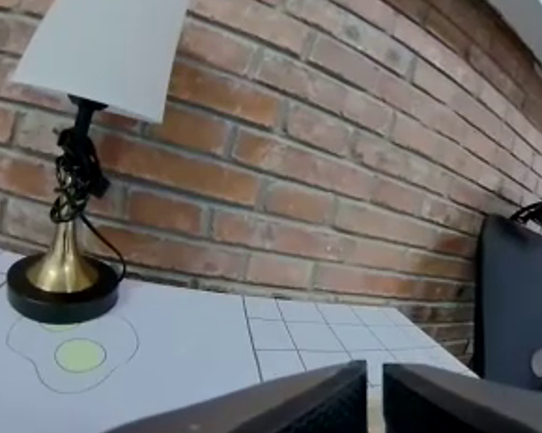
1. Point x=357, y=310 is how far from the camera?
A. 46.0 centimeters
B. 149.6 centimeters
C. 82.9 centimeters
A
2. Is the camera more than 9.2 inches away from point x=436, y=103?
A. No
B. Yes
B
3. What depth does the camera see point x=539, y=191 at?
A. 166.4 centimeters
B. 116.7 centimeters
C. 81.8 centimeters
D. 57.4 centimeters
D
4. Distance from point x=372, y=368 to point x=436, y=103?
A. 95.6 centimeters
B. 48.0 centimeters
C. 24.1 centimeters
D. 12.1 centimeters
B
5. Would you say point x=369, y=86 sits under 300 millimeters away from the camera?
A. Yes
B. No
B
